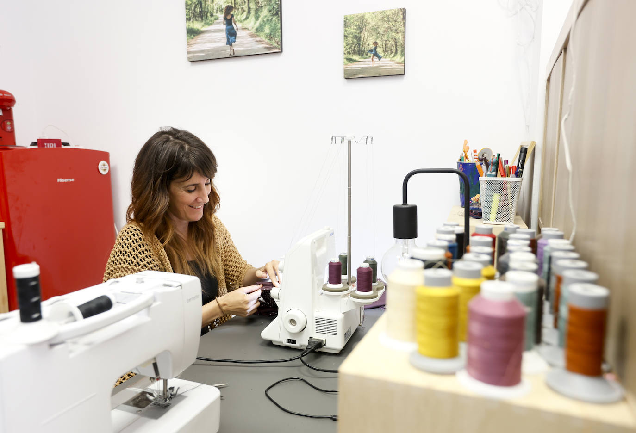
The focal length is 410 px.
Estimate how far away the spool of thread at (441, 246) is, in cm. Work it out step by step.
Edge pixels: (427, 242), (451, 267)
Actual size: about 5.2 cm
Size in the image = sqrt((451 - 427)^2 + (267 - 242)^2) = 35 px
Depth = focal length * actual size / size in the image = 410 * 5.2 / 35 = 60.9 cm
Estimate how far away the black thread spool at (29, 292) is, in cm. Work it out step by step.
Edge pixels: (25, 263), (33, 322)
Actual size: about 8.4 cm
Size in the image = sqrt((33 - 25)^2 + (322 - 263)^2) = 60 px
Depth = focal length * actual size / size in the image = 410 * 8.4 / 60 = 57.4 cm
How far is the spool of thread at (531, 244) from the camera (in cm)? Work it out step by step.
Edge pixels: (516, 229), (536, 253)
Actual size: about 5.3 cm
Size in the image = sqrt((536 - 516)^2 + (253 - 229)^2) = 31 px
Depth = focal length * actual size / size in the image = 410 * 5.3 / 31 = 70.1 cm
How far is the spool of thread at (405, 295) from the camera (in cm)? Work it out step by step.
Edge pixels: (408, 258), (397, 341)
Actual size: about 10.0 cm
Size in the image = sqrt((408 - 397)^2 + (341 - 258)^2) = 84 px
Depth = focal length * actual size / size in the image = 410 * 10.0 / 84 = 48.8 cm
